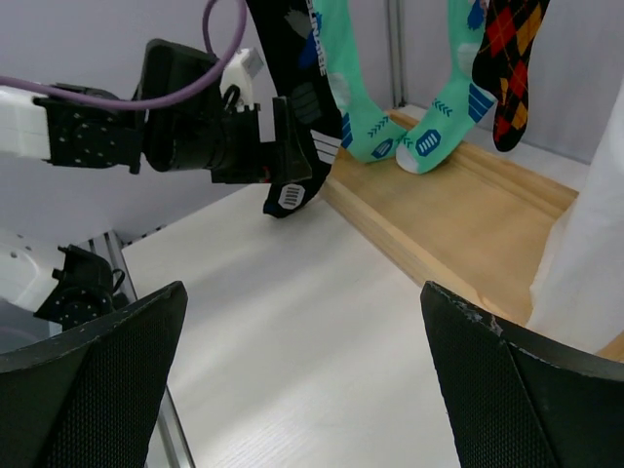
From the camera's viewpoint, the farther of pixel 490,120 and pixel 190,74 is pixel 490,120.
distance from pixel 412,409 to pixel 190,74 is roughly 0.39 meters
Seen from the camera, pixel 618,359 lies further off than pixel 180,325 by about 0.19 meters.
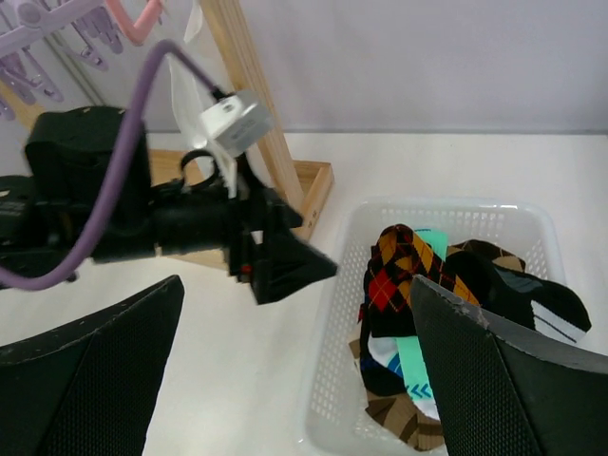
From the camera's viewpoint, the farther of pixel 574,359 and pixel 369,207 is pixel 369,207.
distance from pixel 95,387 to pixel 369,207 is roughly 0.48 meters
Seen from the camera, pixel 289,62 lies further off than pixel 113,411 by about 0.65 meters.
